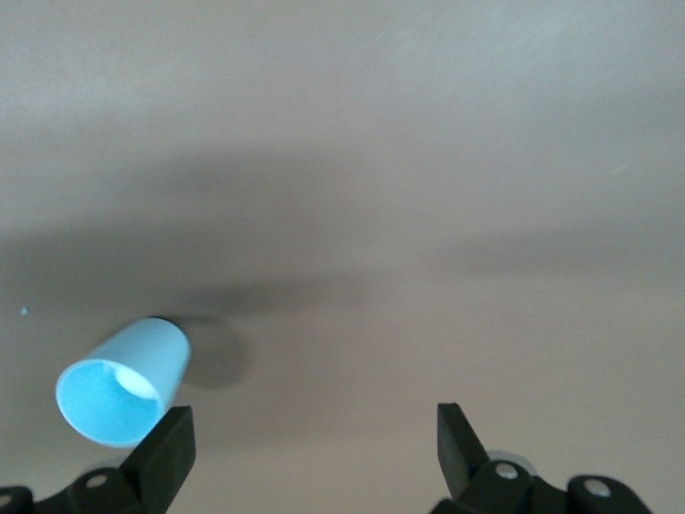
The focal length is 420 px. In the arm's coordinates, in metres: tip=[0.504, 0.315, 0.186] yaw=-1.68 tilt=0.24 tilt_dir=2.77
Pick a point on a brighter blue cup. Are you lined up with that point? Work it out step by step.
Brighter blue cup: pixel (112, 395)
Going straight down, the gripper lands at: (342, 254)
Offset right in the image ≈ -0.176 m
Offset up in the image ≈ -0.094 m
Image right, in the arm's axes = (cos(yaw), sin(yaw)) = (cos(-1.68), sin(-1.68)) = (-0.109, -0.994)
Image up, in the arm's axes = (-sin(yaw), cos(yaw)) = (0.994, -0.109)
Move = offset right × image right + offset up × image up = -0.176 × (-0.109, -0.994) + (-0.094) × (0.994, -0.109) = (-0.074, 0.185) m
Target = tip + move = (0.504, 0.315) + (-0.074, 0.185) = (0.430, 0.500) m
Distance to move = √((-0.074)² + 0.185²) = 0.199 m
Lined up (within 0.02 m)? 0.199 ≥ 0.02, so no
